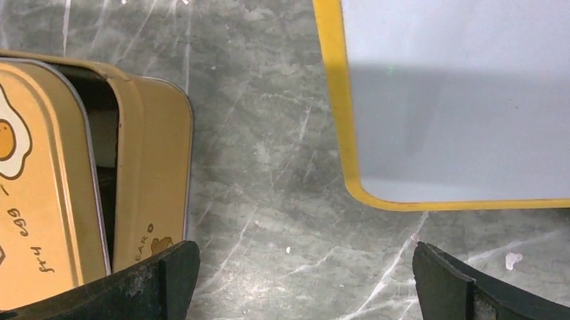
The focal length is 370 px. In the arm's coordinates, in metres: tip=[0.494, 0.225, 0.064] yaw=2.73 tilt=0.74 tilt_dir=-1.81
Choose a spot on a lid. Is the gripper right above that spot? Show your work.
Lid: pixel (27, 252)
Going straight down, the gripper lands at: (324, 226)
Error right in the image ~ -0.106 m
Error up in the image ~ 0.001 m
Image right, in the arm's axes = (cos(yaw), sin(yaw)) = (cos(2.73), sin(2.73)) = (-0.916, 0.400)
Image up, in the arm's axes = (-sin(yaw), cos(yaw)) = (-0.400, -0.916)
Move = error right * image right + error up * image up = -0.106 * (-0.916, 0.400) + 0.001 * (-0.400, -0.916) = (0.097, -0.043) m
Target = tip + move = (0.494, 0.225) + (0.097, -0.043) = (0.591, 0.182) m
Distance to move = sqrt(0.097**2 + (-0.043)**2) = 0.106 m
Lined up (within 0.02 m)? 0.106 >= 0.02, so no
